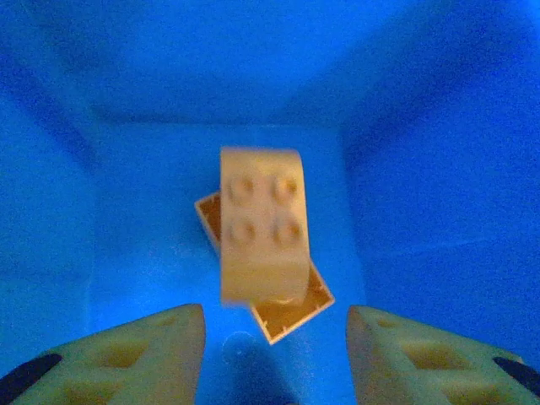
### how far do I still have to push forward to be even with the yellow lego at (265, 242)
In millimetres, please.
I'd say 16 millimetres.

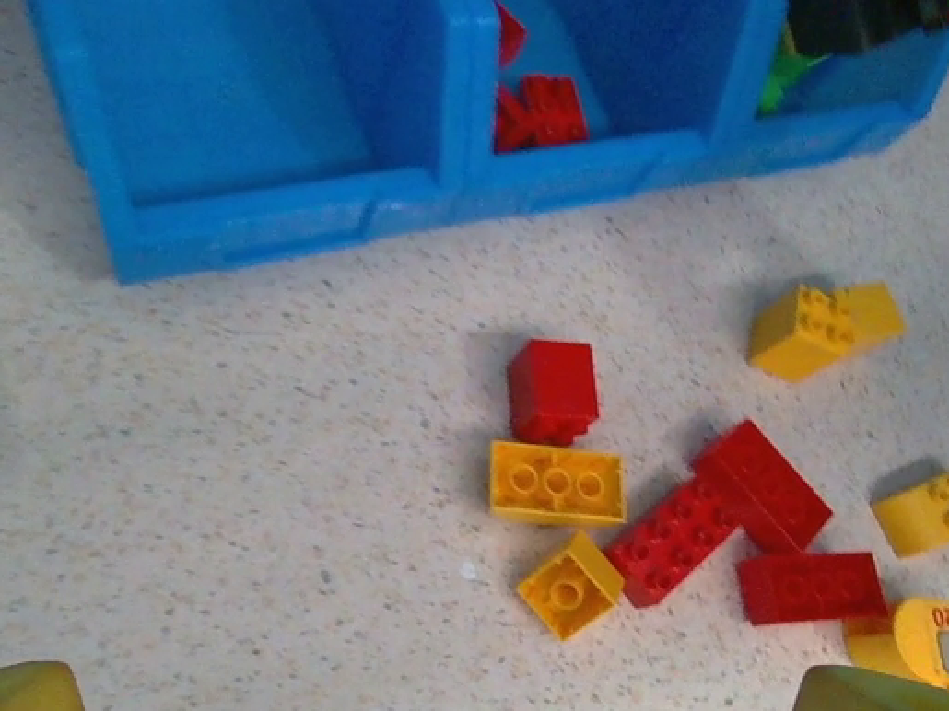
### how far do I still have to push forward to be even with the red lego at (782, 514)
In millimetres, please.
I'd say 228 millimetres.

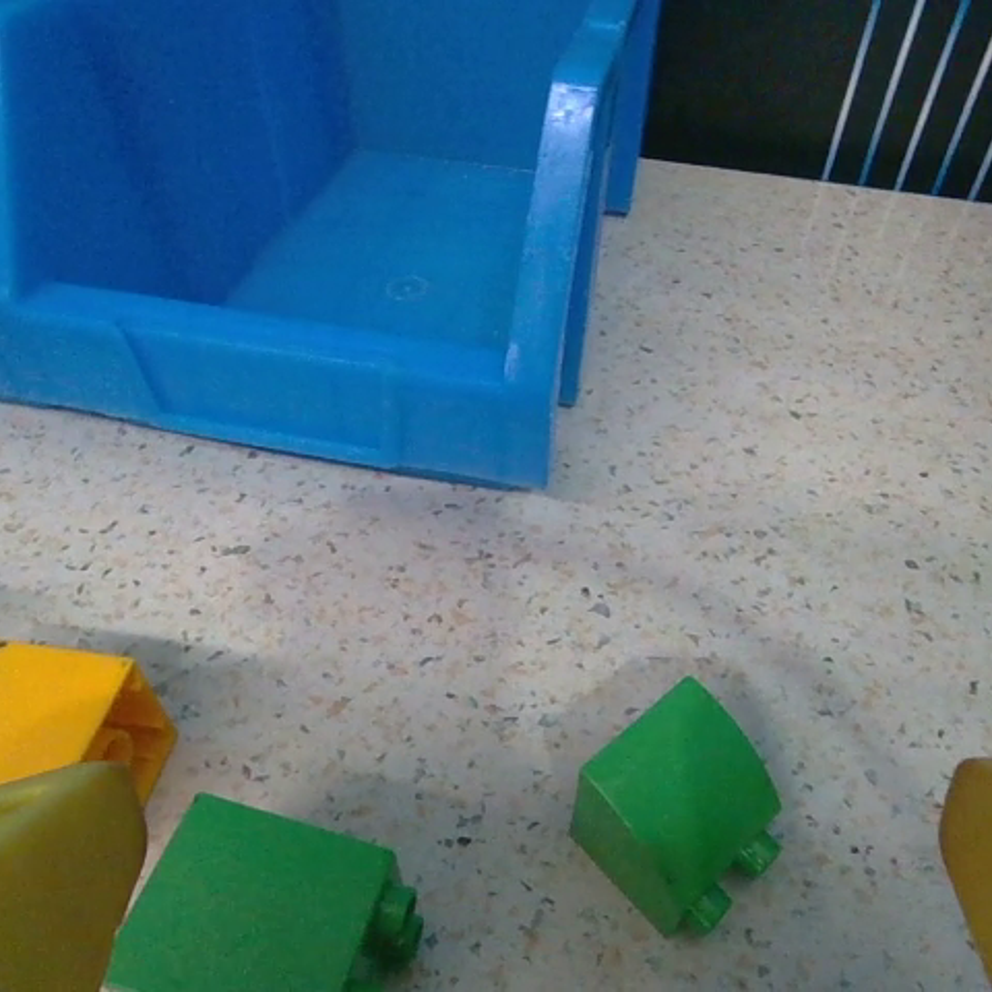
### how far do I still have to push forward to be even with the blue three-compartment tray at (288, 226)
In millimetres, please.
I'd say 283 millimetres.

